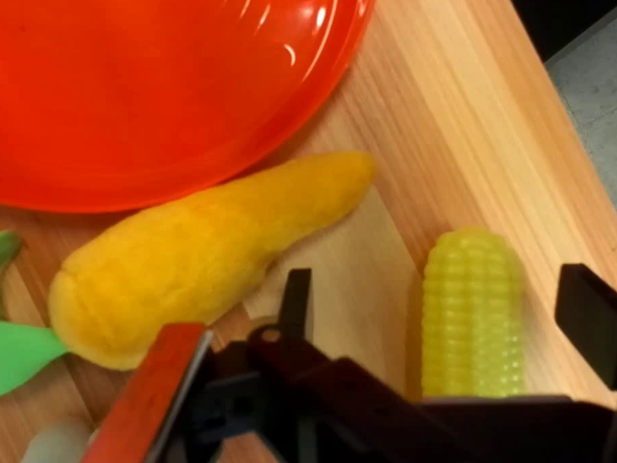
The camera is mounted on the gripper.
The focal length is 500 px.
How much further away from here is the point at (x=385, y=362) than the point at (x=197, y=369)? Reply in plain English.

The point at (x=385, y=362) is farther by 2.9 inches.

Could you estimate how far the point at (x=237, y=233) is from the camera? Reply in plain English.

It's 5.9 inches away.

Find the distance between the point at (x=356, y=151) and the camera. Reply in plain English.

Its depth is about 7.0 inches.

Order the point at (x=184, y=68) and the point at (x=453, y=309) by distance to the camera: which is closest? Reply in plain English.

It's the point at (x=453, y=309).

